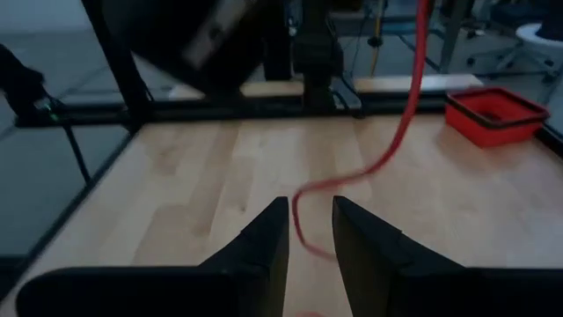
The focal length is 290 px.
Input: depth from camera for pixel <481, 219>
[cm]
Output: 35.2 cm
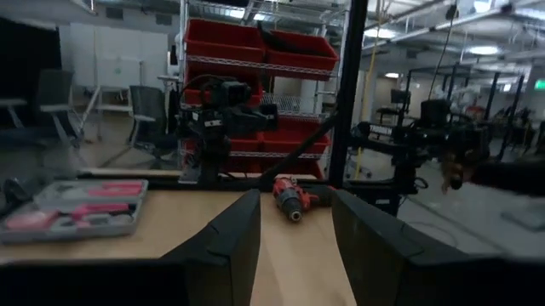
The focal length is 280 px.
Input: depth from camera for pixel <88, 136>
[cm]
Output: 418.8 cm
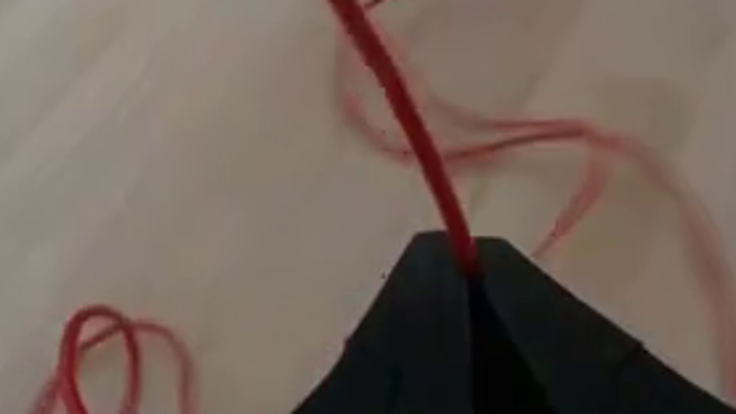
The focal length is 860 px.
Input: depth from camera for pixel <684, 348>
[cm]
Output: 20.7 cm
